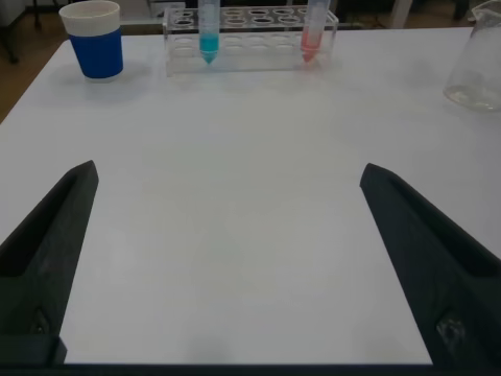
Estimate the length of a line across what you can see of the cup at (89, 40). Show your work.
True span ≈ 6.4 cm
Endpoints: (71, 42), (120, 39)
Apparent span = √((120 - 71)² + (42 - 39)²) = 49 px
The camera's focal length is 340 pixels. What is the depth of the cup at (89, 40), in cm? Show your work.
Distance = focal length × true span / apparent span = 340 × 6.4 / 49 = 44.4 cm
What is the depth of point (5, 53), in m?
2.41
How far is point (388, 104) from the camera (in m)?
0.43
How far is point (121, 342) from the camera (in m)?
0.22
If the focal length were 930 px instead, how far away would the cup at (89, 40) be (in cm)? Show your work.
Distance = focal length × true span / apparent span = 930 × 6.4 / 49 = 121.5 cm
